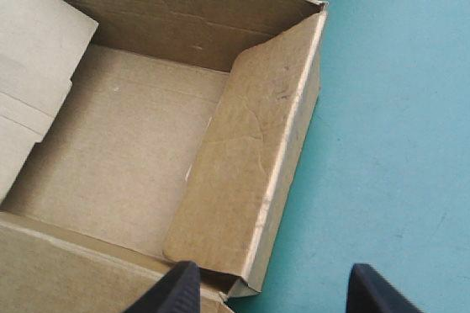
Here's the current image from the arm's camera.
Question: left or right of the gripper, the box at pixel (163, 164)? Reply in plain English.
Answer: Left, as far as I can tell.

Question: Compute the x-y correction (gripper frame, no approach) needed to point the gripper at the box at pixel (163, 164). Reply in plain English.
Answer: Shift 3.6 in left and 1.5 in down.

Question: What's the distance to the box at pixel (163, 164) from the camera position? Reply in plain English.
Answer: About 14.0 in from the camera.

